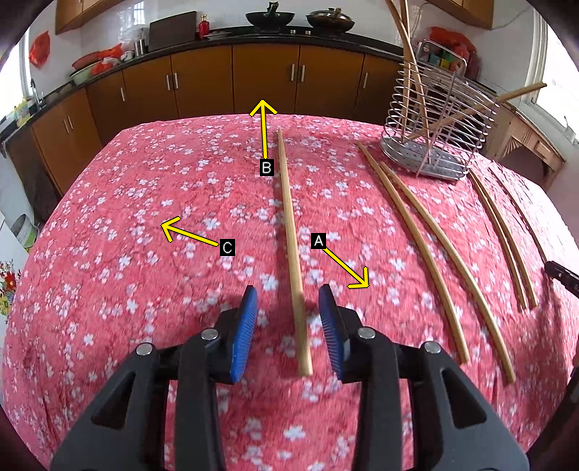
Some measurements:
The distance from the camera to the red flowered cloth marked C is 155 mm.
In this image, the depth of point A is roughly 135 mm.
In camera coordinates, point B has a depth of 1143 mm.
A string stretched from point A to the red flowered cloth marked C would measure 154 mm.
